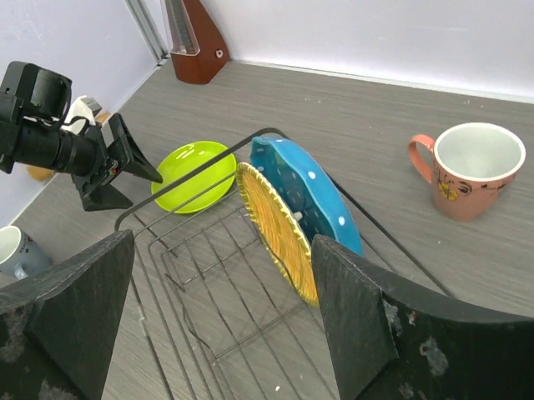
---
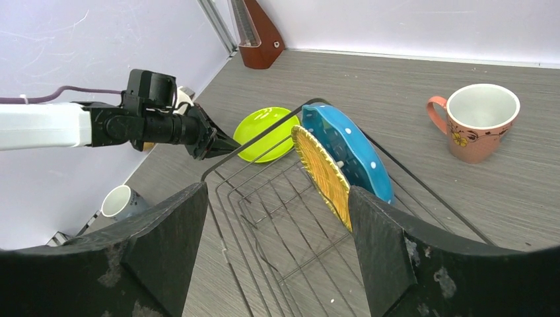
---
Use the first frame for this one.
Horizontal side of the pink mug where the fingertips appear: left
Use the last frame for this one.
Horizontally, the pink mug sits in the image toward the right.
